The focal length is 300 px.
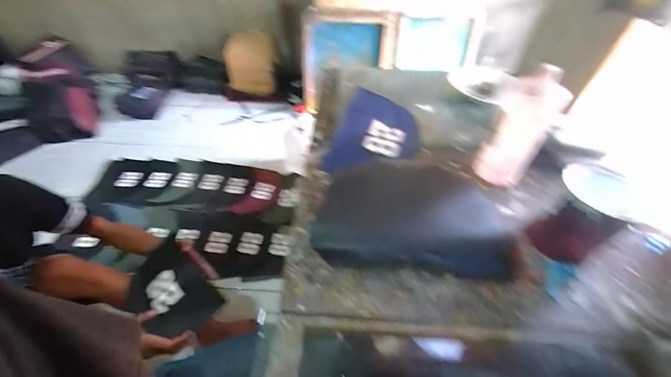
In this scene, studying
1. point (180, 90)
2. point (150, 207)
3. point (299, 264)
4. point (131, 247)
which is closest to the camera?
point (299, 264)

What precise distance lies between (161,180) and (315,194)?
130.3 centimetres

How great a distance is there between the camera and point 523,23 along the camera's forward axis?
70.71 inches

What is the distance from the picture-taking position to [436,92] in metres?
0.911

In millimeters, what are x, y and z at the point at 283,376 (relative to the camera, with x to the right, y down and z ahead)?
(-70, 252, 397)

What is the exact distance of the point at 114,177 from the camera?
5.443 feet

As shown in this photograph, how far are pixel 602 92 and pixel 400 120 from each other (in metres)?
0.531

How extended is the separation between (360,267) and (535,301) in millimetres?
274

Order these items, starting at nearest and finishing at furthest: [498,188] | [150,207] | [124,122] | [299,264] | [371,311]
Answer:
1. [371,311]
2. [299,264]
3. [498,188]
4. [150,207]
5. [124,122]

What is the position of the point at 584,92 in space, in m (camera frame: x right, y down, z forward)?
(0.670, -0.259, 0.796)

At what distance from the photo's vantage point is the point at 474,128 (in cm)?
77.1

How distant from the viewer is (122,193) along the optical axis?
154.0cm

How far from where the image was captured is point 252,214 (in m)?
1.425

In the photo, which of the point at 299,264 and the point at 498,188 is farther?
the point at 498,188

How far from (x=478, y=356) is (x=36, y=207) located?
119.4 centimetres

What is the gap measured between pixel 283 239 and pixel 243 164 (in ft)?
1.931

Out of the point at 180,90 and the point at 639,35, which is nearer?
the point at 639,35

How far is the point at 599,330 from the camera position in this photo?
1.423ft

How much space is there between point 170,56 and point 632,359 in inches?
111.18

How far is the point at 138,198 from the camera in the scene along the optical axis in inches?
58.86

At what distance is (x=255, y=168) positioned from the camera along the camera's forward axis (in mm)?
1617

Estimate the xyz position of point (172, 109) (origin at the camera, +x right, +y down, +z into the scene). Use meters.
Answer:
(-1.137, -0.553, 2.068)

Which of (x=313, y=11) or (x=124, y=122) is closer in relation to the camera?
(x=313, y=11)
